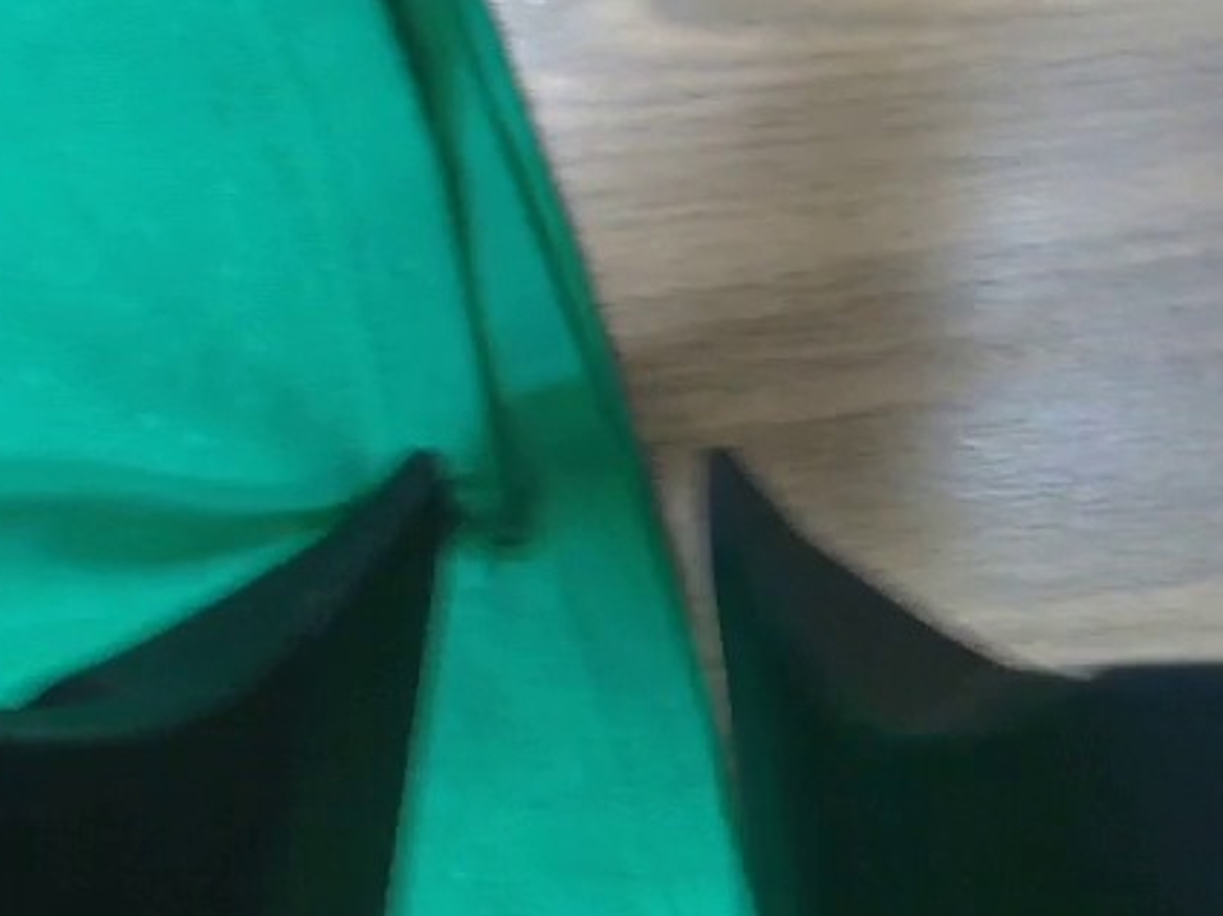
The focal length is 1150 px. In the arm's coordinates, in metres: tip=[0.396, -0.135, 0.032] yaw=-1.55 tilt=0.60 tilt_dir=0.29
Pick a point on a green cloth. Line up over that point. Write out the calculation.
Green cloth: pixel (119, 203)
Going straight down, the gripper lands at: (586, 443)
Offset right in the image ≈ -0.065 m
Offset up in the image ≈ 0.032 m
Image right, in the arm's axes = (cos(yaw), sin(yaw)) = (cos(-1.55), sin(-1.55)) = (0.021, -1.000)
Image up, in the arm's axes = (-sin(yaw), cos(yaw)) = (1.000, 0.021)
Move = offset right · image right + offset up · image up = -0.065 · (0.021, -1.000) + 0.032 · (1.000, 0.021) = (0.031, 0.066) m
New position = tip + move = (0.396, -0.135) + (0.031, 0.066) = (0.427, -0.069) m
Length of the move = √(0.031² + 0.066²) = 0.073 m
Lined up to begin with (within 0.02 m)? 0.073 ≥ 0.02, so no
